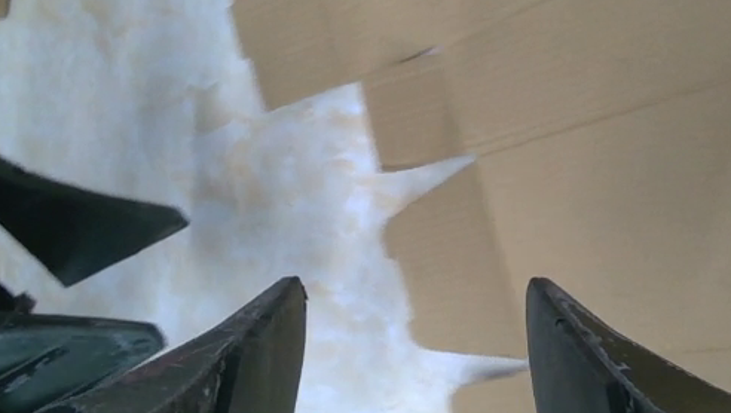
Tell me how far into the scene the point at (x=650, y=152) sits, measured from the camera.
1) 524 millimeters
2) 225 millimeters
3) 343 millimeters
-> 2)
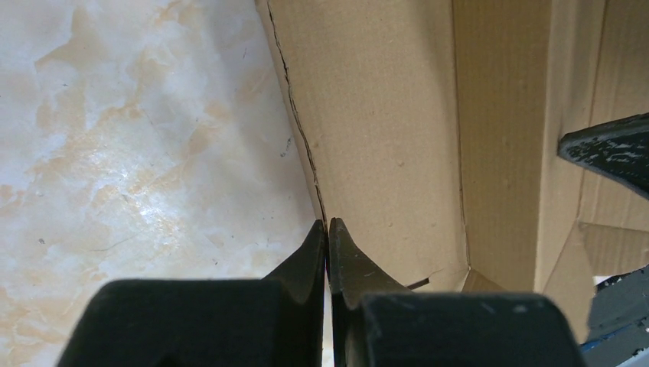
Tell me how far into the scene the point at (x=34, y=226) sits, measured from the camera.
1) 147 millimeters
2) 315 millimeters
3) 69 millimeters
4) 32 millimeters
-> 1)
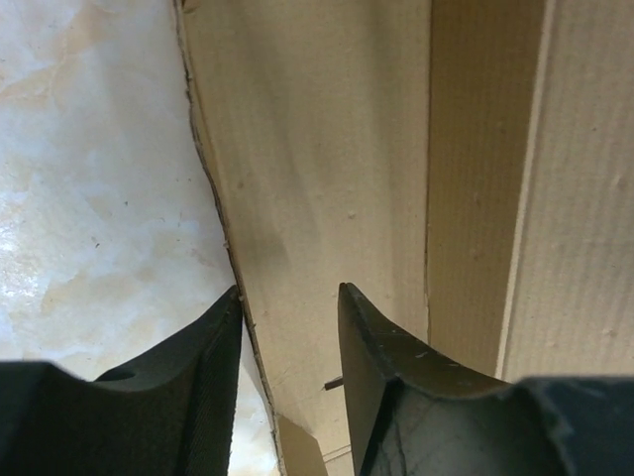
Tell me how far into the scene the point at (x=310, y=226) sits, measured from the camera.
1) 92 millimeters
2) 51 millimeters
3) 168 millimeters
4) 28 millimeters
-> 3)
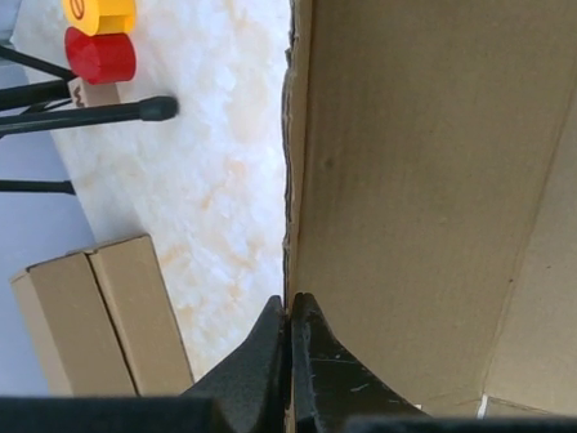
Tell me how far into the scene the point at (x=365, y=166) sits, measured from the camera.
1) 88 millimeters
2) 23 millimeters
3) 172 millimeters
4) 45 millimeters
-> 3)
